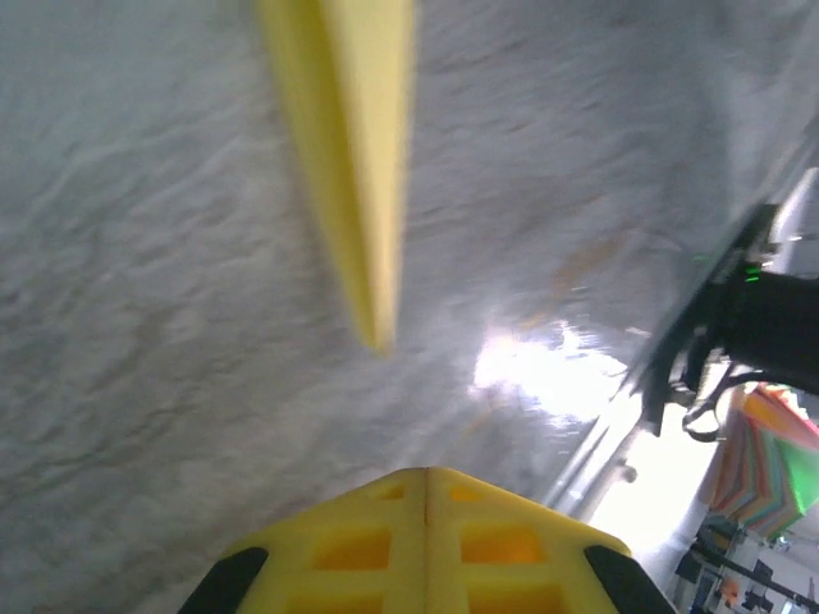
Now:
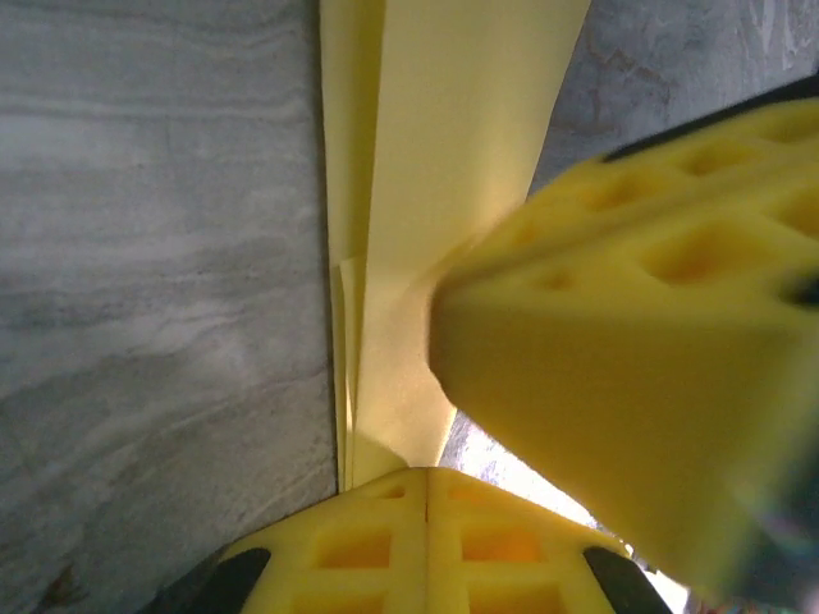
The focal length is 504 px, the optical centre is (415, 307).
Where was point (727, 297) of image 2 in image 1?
out of view
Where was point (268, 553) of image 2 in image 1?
on the gripper
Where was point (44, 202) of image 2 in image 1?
out of view
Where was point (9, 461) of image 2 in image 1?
out of view
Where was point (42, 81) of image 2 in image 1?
out of view
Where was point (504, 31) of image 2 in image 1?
out of view
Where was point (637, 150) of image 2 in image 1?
moved
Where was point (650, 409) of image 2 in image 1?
out of view
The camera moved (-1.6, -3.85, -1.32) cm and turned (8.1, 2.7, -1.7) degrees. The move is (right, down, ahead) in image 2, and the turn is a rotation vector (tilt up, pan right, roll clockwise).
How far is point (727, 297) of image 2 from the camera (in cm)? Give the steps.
Match in image 1: out of view, so can't triangulate
Depth ≈ 4.2 cm
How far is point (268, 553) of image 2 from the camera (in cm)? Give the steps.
Match in image 1: it moves with the camera, so can't triangulate
Depth ≈ 6.3 cm
